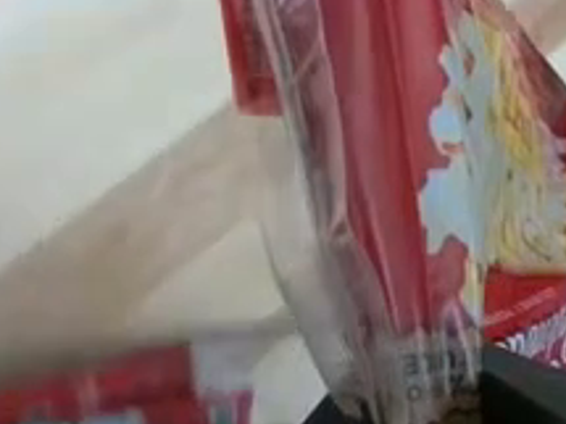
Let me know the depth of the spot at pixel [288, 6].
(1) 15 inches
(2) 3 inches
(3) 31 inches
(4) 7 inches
(2)
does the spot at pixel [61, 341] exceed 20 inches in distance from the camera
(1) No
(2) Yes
(1)
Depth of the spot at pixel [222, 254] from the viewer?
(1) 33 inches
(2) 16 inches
(2)
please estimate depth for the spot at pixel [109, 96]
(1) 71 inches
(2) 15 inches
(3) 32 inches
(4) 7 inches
(2)
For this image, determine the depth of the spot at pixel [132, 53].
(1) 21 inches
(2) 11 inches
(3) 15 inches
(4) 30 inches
(3)
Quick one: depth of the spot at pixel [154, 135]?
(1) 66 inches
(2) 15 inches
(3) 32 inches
(2)
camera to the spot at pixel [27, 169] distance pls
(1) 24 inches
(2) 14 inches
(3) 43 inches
(2)
